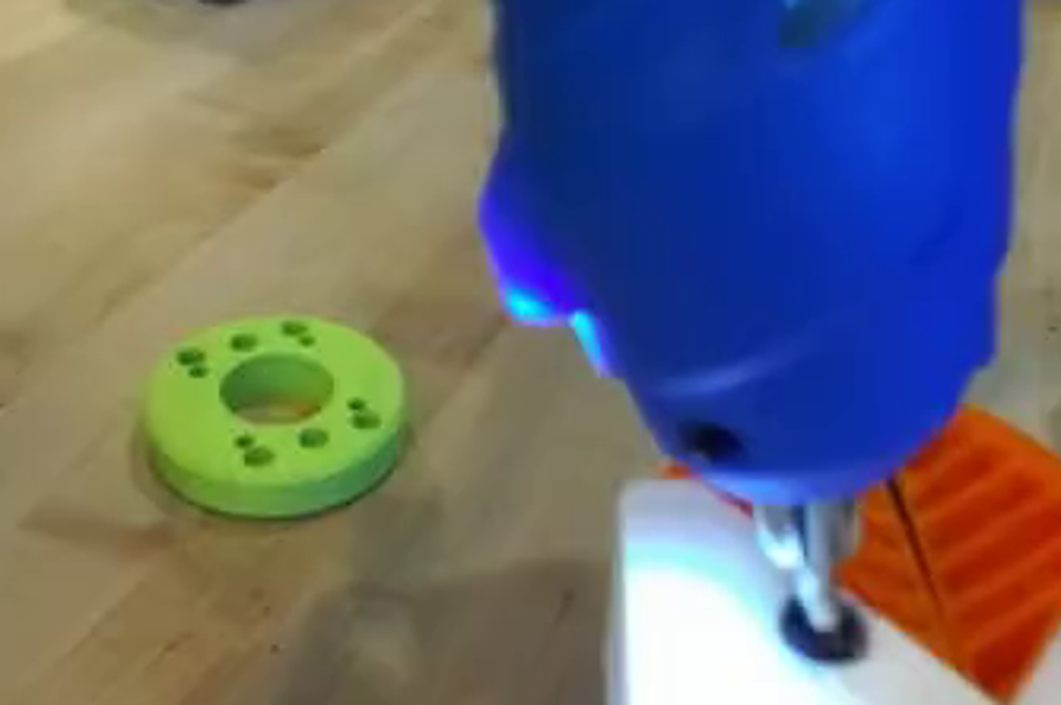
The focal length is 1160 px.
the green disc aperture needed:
8.4cm
